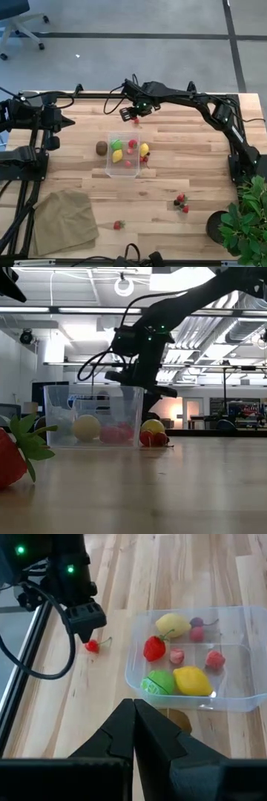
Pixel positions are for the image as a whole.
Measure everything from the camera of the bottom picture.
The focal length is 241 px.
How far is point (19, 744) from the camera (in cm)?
40.6
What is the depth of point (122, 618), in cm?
49.1
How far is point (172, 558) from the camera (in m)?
0.55
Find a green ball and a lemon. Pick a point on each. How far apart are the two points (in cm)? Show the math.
Green ball: pixel (158, 683), depth ≈ 36.8 cm
Lemon: pixel (193, 679), depth ≈ 35.6 cm
Difference in the image plane ≈ 5.0 cm
Depth difference = 36.8 − 35.6 = 1.2 cm
Total distance = √(difference in the image plane² + depth difference²) = √(5.0² + 1.2²) = 5.1 cm
